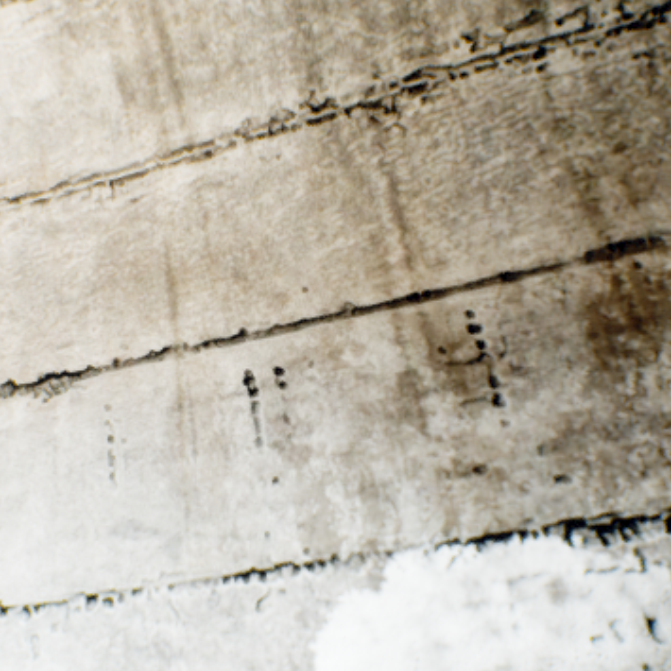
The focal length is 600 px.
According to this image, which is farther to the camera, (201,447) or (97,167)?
(97,167)

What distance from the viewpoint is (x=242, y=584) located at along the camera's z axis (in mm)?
752

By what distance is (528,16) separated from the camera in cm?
94

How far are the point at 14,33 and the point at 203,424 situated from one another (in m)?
0.73

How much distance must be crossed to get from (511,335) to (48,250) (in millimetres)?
743

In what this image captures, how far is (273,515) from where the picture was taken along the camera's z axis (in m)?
0.79

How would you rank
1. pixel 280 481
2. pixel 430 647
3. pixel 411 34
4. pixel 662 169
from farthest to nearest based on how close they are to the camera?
pixel 411 34, pixel 662 169, pixel 280 481, pixel 430 647

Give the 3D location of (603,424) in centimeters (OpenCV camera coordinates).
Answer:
(32, 11, 78)

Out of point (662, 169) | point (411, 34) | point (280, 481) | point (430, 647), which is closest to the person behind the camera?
point (430, 647)

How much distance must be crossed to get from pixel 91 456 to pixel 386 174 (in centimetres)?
61

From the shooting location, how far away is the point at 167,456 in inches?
33.0

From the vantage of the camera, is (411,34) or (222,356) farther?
(411,34)

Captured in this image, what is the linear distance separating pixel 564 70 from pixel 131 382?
0.77m

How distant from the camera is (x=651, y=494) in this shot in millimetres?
738

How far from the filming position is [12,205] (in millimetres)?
987

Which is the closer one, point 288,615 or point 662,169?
point 288,615

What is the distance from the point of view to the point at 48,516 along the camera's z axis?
2.72ft

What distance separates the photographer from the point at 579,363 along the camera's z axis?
811mm

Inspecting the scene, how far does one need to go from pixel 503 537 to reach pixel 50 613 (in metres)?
0.60

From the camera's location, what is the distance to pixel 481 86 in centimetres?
94

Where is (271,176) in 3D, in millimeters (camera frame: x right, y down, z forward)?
(-107, -246, 952)

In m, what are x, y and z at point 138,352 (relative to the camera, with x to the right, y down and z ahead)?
(-0.31, 0.03, 0.91)

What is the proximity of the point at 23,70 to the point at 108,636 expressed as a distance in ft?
2.95
